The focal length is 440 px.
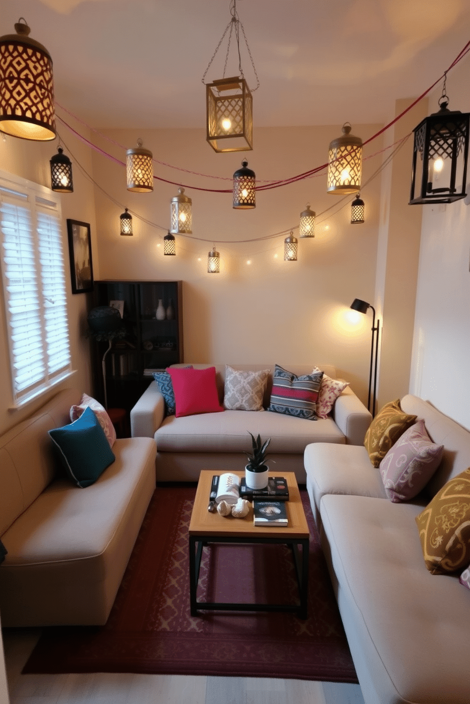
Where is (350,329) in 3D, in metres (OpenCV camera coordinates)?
(1.11, -0.22, 4.28)

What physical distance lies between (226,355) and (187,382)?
29.9 inches

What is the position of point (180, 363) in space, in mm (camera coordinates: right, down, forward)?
(-526, 113, 4301)

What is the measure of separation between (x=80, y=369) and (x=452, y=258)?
309cm

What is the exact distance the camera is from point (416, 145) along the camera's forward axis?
6.39 feet

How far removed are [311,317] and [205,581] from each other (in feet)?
8.60

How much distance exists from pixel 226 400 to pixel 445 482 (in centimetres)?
200

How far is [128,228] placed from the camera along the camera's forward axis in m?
4.02

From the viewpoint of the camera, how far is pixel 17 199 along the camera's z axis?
2.73 metres

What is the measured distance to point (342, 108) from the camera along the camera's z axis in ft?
11.8

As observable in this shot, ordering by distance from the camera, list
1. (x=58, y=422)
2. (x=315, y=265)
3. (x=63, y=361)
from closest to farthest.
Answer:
(x=58, y=422) < (x=63, y=361) < (x=315, y=265)

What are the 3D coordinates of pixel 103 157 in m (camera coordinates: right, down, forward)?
(-1.24, -1.83, 4.17)

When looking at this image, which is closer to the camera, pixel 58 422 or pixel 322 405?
pixel 58 422

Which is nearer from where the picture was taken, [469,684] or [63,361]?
[469,684]

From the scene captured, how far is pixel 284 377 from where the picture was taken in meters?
3.86

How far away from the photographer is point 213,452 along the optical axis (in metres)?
3.39

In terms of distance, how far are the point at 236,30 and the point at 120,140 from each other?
2.13 metres

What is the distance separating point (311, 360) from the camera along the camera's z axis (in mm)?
4367

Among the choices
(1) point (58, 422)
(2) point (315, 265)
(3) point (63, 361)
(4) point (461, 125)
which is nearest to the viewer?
(4) point (461, 125)

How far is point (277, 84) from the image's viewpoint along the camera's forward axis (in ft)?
10.2

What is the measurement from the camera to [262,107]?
11.7 ft

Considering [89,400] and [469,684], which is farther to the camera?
[89,400]

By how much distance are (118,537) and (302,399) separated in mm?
1953
